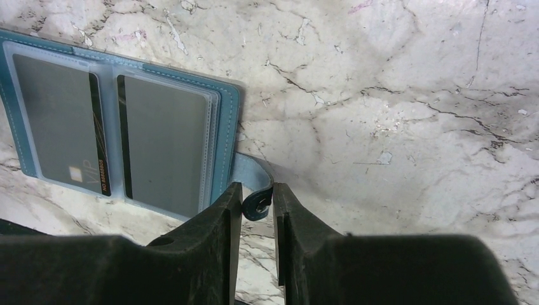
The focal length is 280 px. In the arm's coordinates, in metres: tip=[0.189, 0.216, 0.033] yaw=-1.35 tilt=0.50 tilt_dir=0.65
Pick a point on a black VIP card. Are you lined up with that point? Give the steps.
Black VIP card: at (58, 87)
Going straight down, the gripper lands at: (267, 171)
Error right in the image ≈ -0.119 m
Error up in the image ≈ 0.048 m
Image right, in the arm's axes = (cos(yaw), sin(yaw)) = (cos(-1.35), sin(-1.35)) = (0.219, -0.976)
Image up, in the arm's axes = (-sin(yaw), cos(yaw)) = (0.976, 0.219)
Move = error right × image right + error up × image up = -0.119 × (0.219, -0.976) + 0.048 × (0.976, 0.219) = (0.021, 0.127) m
New position = tip + move = (0.189, 0.216) + (0.021, 0.127) = (0.210, 0.343) m
Distance to move = √(0.021² + 0.127²) = 0.129 m
Lined up (within 0.02 m)? 0.129 ≥ 0.02, so no
